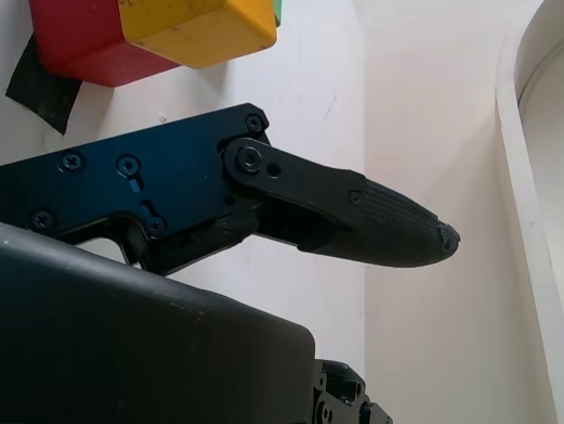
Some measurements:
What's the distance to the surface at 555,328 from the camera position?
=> Estimated at 0.530 metres.
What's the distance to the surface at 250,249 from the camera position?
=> Estimated at 0.369 metres.
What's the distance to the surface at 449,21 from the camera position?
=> Estimated at 0.891 metres.
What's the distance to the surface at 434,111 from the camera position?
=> Estimated at 0.820 metres.
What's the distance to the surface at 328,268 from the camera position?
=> Estimated at 0.568 metres.
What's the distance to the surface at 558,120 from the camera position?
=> Estimated at 0.811 metres.
